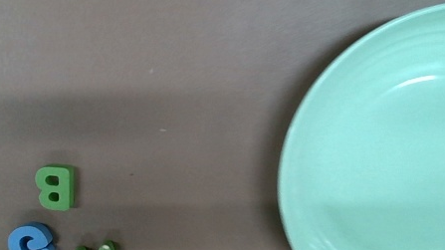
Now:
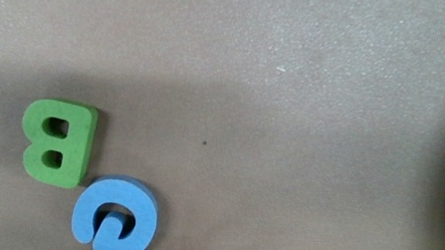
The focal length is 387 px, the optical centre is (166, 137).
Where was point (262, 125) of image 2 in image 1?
[159, 160]
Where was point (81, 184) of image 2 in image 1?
[71, 207]
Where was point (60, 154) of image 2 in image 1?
[57, 194]
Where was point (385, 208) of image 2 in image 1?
[235, 194]
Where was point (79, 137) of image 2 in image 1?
[65, 184]
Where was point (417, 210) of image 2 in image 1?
[252, 192]
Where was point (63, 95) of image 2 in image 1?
[53, 161]
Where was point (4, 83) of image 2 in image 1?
[22, 160]
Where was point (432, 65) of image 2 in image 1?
[241, 114]
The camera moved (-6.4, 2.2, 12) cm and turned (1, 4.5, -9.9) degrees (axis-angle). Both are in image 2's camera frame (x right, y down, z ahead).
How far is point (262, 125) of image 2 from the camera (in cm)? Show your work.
Match in image 1: (159, 160)
Lens distortion: small
With the camera's turn undone = (159, 160) rotated by (-1, -4.5, 9.9) degrees = (124, 163)
Parallax in x = 124 - 262 = -138 px
Pixels from centre = 124 - 166 = -42 px
Depth = (focal length * move right - pixels from centre * move ahead) / parallax = (387 * (-6.4) - (-42) * 12) / (-138) = (-2476.8 - (-504)) / (-138) = -1972.8 / (-138) = 14.3 cm
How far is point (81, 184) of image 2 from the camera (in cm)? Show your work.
Match in image 1: (71, 207)
Lens distortion: small
With the camera's turn undone = (71, 207) rotated by (-1, -4.5, 9.9) degrees = (26, 195)
Parallax in x = 26 - 81 = -55 px
Pixels from centre = 26 - 166 = -140 px
Depth = (focal length * move right - pixels from centre * move ahead) / parallax = (387 * (-6.4) - (-140) * 12) / (-55) = (-2476.8 - (-1680)) / (-55) = -796.8 / (-55) = 14.5 cm
